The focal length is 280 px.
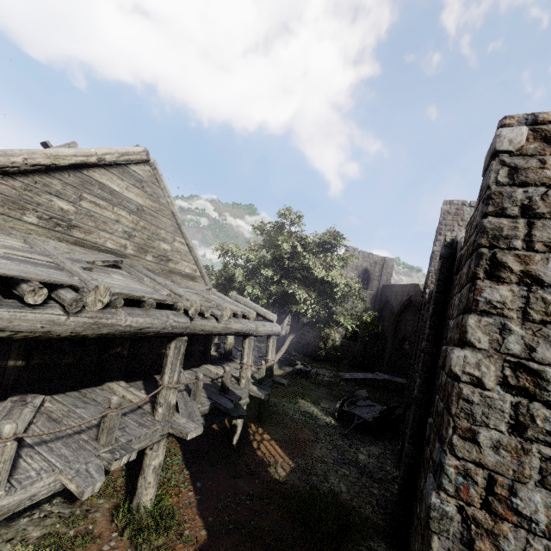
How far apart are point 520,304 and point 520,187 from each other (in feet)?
3.83

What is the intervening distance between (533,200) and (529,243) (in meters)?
0.44

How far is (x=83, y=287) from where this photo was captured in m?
4.28

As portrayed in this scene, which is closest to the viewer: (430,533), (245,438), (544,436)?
(544,436)

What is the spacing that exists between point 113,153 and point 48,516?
7836 mm

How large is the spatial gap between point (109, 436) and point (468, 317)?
18.5ft

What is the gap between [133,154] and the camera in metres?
7.07

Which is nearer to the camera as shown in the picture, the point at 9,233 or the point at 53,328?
the point at 53,328

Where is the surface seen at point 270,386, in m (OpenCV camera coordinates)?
(-0.20, 4.79, 11.84)

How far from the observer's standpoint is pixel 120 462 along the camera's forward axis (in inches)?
175

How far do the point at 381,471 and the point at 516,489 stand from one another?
9428mm

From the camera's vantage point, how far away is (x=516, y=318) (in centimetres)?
251

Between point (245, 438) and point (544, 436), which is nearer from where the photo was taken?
point (544, 436)

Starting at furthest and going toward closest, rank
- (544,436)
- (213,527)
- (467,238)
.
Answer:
(213,527)
(467,238)
(544,436)

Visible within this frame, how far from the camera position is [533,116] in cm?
281

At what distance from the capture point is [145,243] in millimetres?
7969

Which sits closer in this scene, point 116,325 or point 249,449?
point 116,325

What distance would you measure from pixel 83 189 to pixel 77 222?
2.45ft

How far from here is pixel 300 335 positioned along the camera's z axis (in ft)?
104

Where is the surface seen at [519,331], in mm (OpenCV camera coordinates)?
(2201, 501, 2484)

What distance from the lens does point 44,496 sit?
3734 mm

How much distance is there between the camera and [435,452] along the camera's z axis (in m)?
2.97

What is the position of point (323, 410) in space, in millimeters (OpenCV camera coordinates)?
(2565, 7233, 14789)
